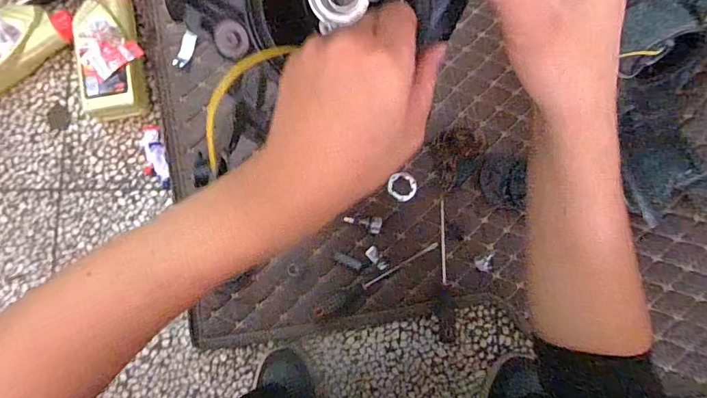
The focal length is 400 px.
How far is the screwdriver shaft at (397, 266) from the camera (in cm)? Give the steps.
Opposite edges: (363, 287), (438, 243)
Physical span ≈ 15.5 cm
Span in pixels = √((438 - 363)² + (287 - 243)²) = 87 px
Depth = focal length × physical span / span in pixels = 400 × 15.5 / 87 = 71.3 cm
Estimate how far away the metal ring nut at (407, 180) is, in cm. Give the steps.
Opposite edges: (386, 186), (417, 186)
Physical span ≈ 5.7 cm
Span in pixels = 417 - 386 = 31 px
Depth = focal length × physical span / span in pixels = 400 × 5.7 / 31 = 73.5 cm
